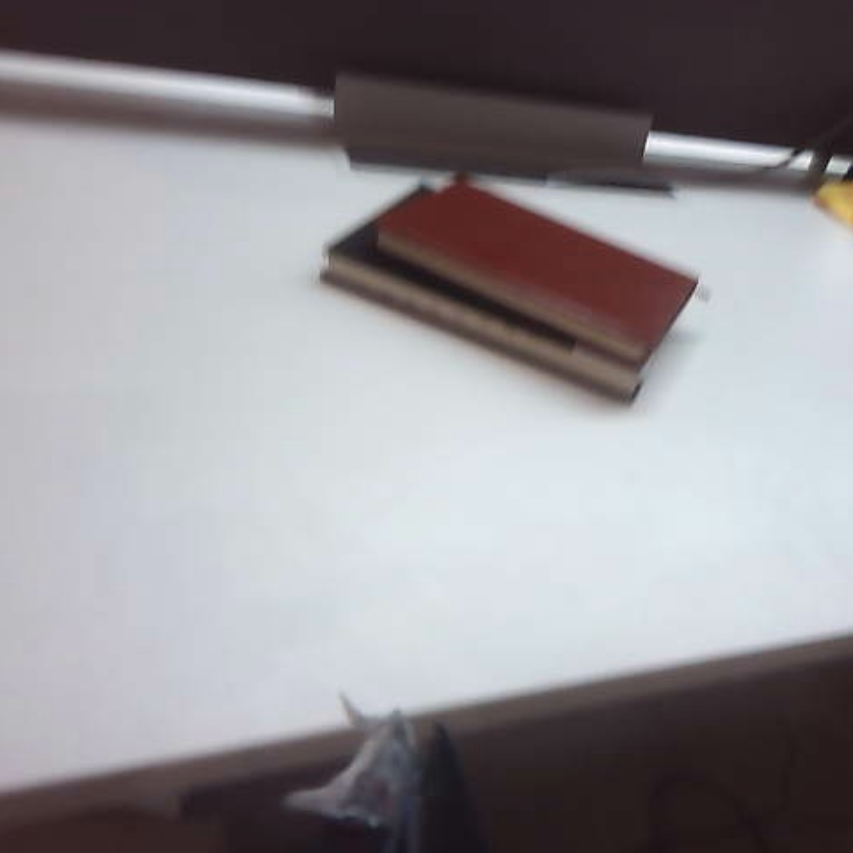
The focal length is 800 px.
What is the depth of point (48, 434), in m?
0.409
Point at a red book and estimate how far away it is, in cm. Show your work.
Pixel: (535, 265)
Opposite edges: (399, 207), (670, 324)
Size in pixels = √((670 − 399)² + (324 − 207)²) = 295 px
True size ≈ 22.0 cm
Distance from the camera = focal length × true size / size in pixels = 800 × 22.0 / 295 = 59.7 cm
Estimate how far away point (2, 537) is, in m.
0.354
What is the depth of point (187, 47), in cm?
76.5
